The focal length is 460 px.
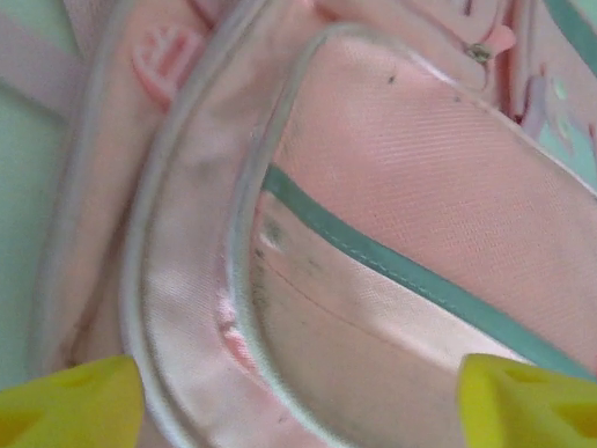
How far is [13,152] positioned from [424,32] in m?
0.190

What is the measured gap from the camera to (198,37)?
0.559 feet

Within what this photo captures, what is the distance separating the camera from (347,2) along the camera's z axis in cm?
19.7

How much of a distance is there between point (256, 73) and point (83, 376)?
5.03 inches

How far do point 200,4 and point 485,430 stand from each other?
16.5 cm

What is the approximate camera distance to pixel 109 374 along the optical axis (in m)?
0.082

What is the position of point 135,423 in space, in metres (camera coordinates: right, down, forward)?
(-0.033, 0.041, 0.094)

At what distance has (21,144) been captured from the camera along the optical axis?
17.7 centimetres

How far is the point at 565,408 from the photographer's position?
71 mm

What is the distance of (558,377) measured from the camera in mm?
80

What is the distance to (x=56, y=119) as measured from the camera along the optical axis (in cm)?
18.4

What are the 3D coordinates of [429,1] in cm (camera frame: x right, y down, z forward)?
(6.6, -11.2, 22.5)

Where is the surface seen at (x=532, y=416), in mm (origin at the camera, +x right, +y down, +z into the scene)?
(34, 28, 67)

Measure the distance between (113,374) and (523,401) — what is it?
69 mm

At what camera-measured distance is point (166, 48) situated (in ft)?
0.540

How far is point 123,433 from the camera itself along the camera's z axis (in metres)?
0.087

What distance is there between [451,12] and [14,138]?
216 millimetres
